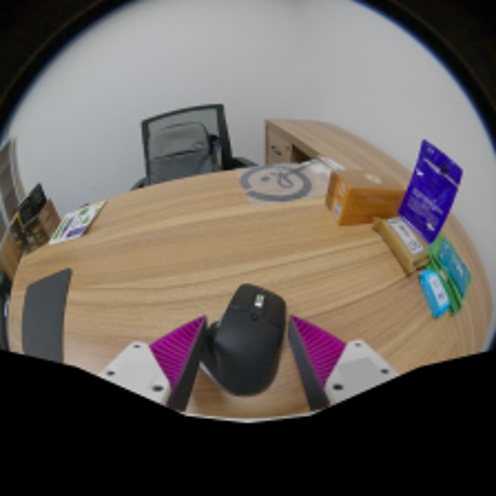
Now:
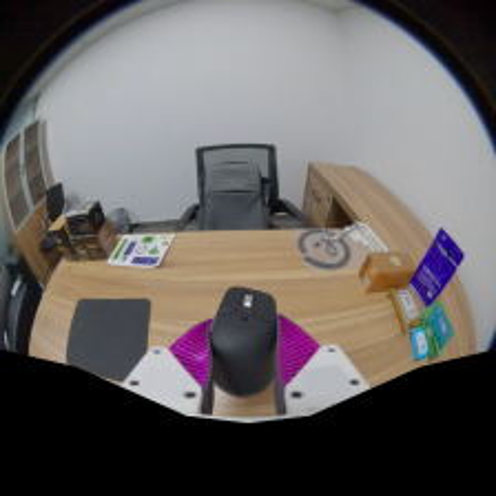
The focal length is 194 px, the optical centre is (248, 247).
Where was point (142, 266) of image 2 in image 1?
[73, 238]
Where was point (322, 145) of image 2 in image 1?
[280, 105]
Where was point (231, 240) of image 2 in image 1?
[161, 190]
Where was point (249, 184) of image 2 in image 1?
[195, 144]
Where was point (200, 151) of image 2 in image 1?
[145, 123]
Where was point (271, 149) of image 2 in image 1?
[219, 108]
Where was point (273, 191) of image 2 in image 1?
[226, 150]
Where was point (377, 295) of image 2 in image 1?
[357, 228]
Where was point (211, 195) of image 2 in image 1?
[156, 162]
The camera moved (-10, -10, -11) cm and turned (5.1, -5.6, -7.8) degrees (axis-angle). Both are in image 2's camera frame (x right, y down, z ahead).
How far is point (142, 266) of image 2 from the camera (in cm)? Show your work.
Match in image 1: (73, 238)
Lens distortion: too large to triangulate
Depth by eye ≈ 46.9 cm
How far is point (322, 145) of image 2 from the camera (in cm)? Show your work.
Match in image 1: (280, 105)
Lens distortion: too large to triangulate
Depth by eye ≈ 140.6 cm
